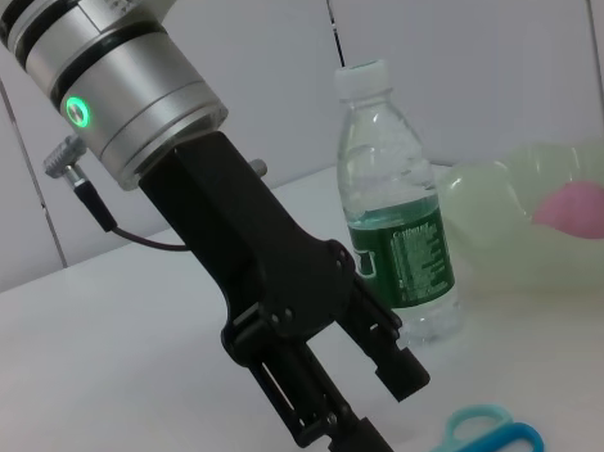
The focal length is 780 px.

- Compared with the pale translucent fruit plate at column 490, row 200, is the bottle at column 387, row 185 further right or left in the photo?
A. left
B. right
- A. left
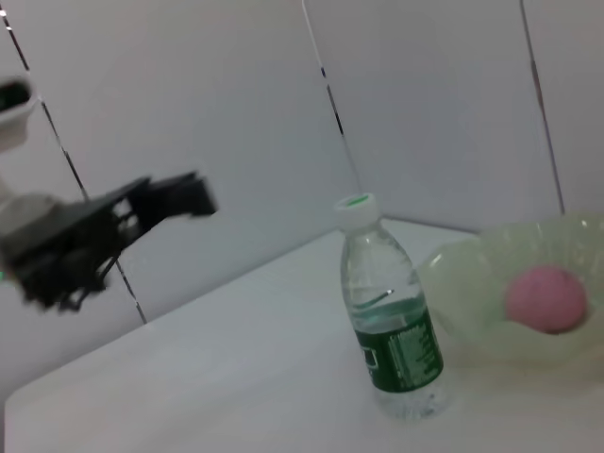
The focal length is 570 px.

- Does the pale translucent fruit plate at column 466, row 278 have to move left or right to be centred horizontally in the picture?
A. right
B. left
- B. left
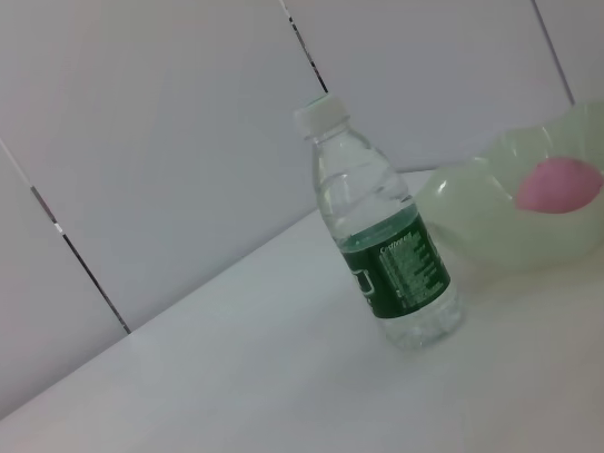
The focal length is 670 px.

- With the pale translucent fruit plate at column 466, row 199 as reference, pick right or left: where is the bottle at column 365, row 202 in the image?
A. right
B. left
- B. left
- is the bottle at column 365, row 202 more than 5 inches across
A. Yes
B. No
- B. No
